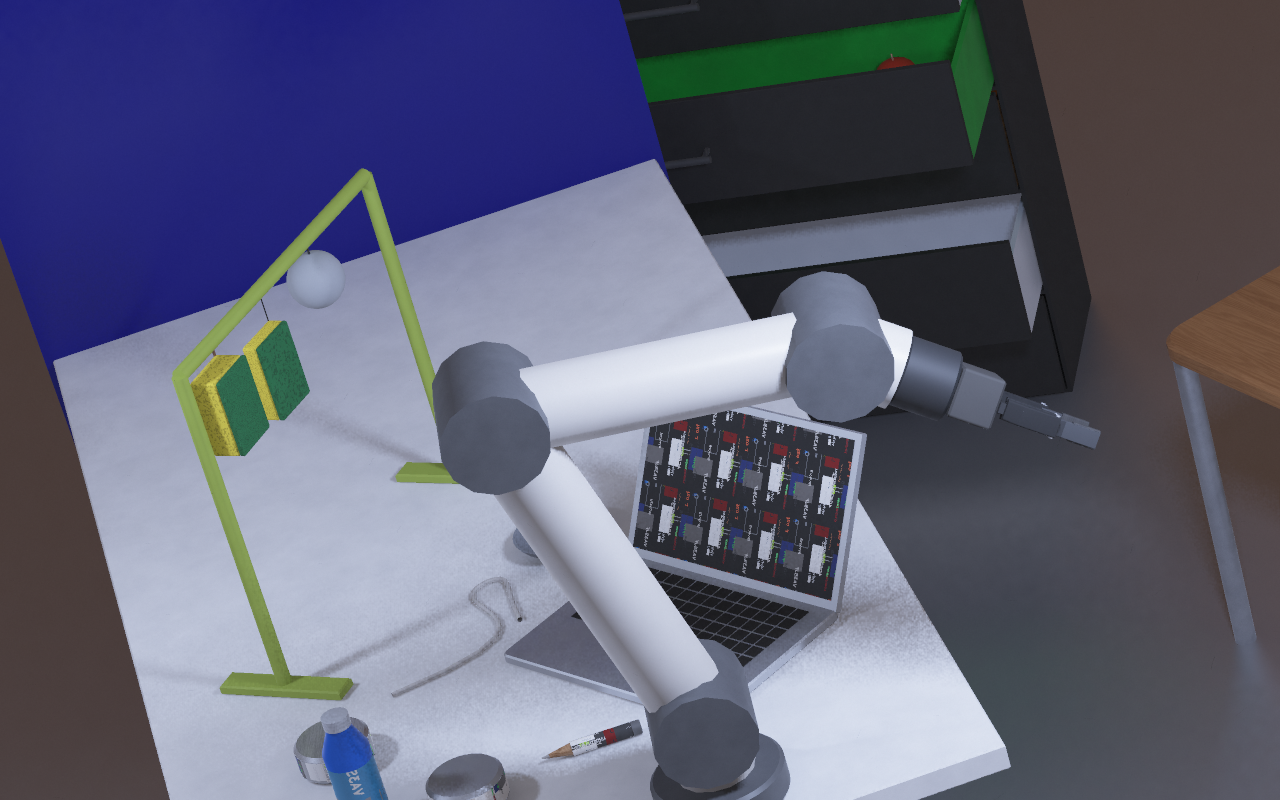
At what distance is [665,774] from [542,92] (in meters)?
1.569

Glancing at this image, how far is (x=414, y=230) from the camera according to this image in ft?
19.914

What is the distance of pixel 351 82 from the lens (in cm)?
595.9

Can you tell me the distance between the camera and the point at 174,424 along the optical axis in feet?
19.000

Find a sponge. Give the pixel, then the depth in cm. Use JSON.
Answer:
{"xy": [230, 405], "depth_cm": 498.5}

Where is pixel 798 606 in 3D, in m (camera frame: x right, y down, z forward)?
(0.173, 0.226, 5.025)

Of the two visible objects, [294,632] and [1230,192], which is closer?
[294,632]

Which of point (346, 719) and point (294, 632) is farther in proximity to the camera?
point (294, 632)

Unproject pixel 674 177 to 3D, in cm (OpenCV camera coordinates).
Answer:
(4.7, -30.5, 629.8)

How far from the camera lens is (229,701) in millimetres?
5176

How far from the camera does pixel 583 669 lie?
5024 mm

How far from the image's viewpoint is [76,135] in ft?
19.372

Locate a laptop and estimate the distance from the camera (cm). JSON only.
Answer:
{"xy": [729, 541], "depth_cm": 510.6}

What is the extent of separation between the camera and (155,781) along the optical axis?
6.342 meters

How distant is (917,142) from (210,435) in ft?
4.938

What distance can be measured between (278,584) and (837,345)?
1.088m

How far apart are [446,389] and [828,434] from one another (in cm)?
63.8

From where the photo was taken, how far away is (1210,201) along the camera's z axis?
7.024 m
